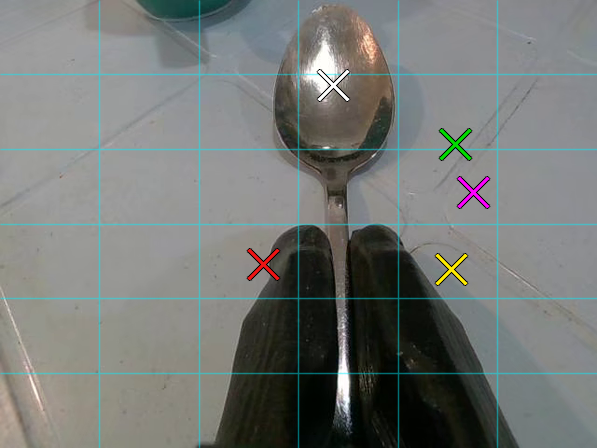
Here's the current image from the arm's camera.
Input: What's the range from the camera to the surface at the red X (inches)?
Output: ~4.1 inches.
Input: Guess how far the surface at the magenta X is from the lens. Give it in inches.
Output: ~4.6 inches.
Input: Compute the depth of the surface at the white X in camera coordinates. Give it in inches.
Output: ~4.8 inches.
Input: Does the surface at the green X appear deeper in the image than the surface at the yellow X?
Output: Yep.
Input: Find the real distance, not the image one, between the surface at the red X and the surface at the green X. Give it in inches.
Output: ~3.0 inches.
